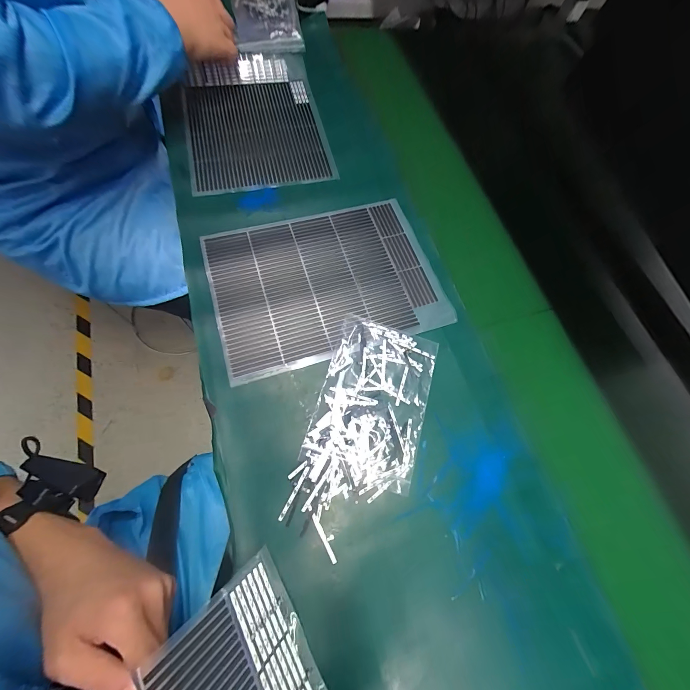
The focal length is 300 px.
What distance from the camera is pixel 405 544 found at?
0.323 m

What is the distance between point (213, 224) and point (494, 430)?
1.544 ft

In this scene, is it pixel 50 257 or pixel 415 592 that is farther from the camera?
pixel 50 257

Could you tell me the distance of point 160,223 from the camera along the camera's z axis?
582mm

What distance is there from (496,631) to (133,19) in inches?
32.14

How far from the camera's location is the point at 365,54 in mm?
801

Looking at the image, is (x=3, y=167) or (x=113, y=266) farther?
(x=113, y=266)

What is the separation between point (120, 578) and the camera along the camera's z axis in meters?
0.246

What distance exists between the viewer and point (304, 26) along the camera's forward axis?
2.162 feet

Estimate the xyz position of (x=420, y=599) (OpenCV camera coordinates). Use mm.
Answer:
(77, 257, 307)

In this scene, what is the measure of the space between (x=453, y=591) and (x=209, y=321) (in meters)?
0.410

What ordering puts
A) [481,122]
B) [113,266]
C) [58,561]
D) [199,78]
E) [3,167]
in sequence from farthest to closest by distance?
[481,122] > [113,266] > [199,78] > [3,167] > [58,561]

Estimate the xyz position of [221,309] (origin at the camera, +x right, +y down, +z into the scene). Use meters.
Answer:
(-0.163, -0.046, 0.401)

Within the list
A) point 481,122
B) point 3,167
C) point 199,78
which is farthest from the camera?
point 481,122

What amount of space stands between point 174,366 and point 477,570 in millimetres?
1037

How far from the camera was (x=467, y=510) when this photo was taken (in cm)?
33.5

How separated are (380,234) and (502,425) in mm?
313

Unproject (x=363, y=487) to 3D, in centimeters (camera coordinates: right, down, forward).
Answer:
(2.0, 15.4, 32.9)

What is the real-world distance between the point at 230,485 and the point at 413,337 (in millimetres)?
277

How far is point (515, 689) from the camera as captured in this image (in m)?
0.275

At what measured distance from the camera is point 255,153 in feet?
1.946

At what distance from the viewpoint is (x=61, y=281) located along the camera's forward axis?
0.600m

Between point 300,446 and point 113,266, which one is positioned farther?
point 113,266
